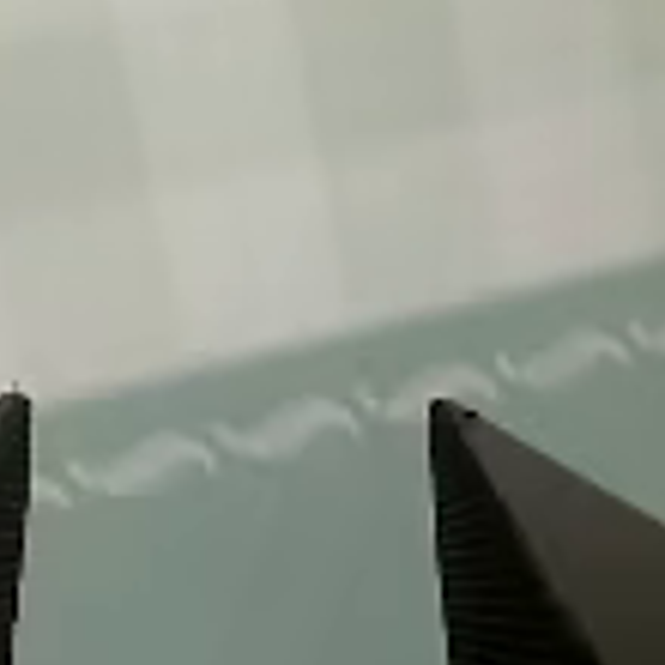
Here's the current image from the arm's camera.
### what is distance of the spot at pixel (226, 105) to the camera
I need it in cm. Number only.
32.1

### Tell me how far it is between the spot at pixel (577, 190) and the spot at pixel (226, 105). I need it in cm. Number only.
8.6

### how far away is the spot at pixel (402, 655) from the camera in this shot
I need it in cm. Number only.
35.2

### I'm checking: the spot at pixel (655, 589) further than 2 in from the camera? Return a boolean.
true

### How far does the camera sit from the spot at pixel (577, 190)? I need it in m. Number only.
0.344

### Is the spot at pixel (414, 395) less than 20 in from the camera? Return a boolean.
true

